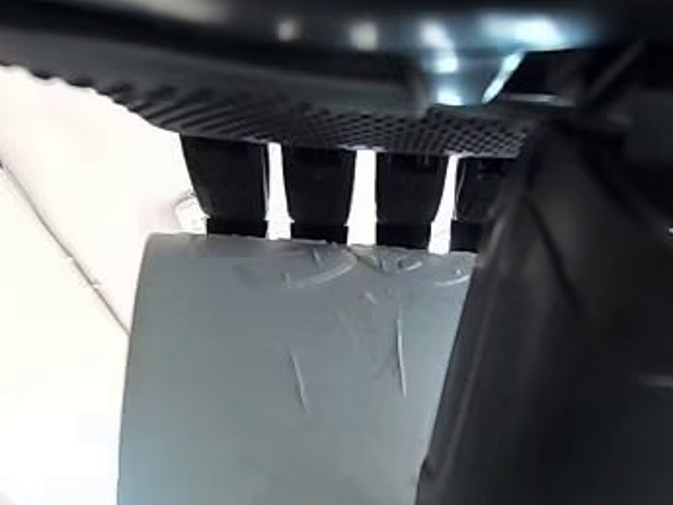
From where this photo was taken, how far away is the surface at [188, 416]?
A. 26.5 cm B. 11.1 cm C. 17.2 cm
B. 11.1 cm

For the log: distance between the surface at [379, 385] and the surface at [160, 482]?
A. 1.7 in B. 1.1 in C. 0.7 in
A. 1.7 in

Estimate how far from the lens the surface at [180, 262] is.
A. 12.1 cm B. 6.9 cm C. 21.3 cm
A. 12.1 cm

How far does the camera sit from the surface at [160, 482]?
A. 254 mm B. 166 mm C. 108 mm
C. 108 mm

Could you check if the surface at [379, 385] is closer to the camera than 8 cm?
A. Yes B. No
B. No

